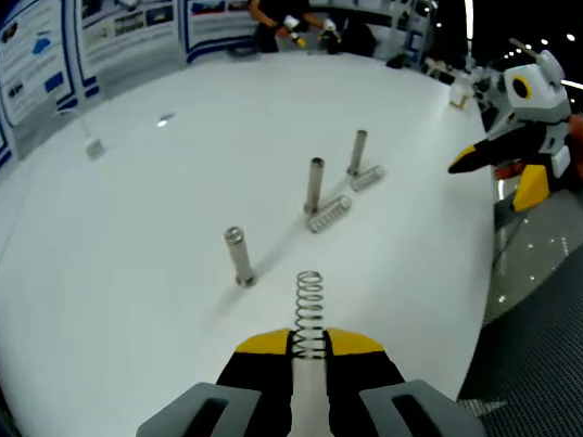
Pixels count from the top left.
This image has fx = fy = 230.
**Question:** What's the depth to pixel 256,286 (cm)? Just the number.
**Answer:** 17.4

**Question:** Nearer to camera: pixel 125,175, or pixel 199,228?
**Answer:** pixel 199,228

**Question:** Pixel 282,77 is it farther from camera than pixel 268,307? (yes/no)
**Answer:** yes

